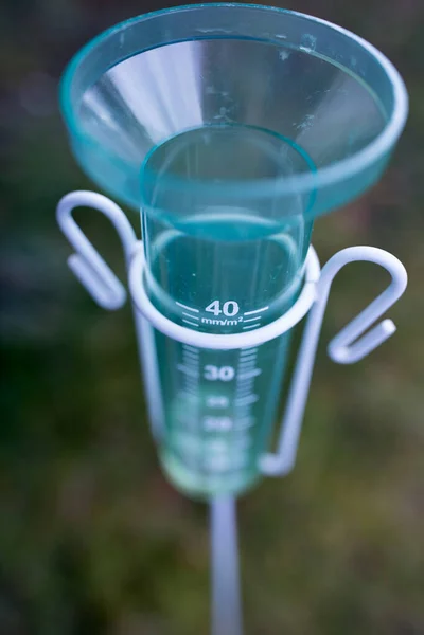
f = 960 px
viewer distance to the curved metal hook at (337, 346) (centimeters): 33.7
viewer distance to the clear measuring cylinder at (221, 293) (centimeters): 29.4
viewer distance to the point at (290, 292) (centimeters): 30.2
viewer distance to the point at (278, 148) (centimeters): 29.9
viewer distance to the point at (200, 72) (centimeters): 30.0
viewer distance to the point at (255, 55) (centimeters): 29.9
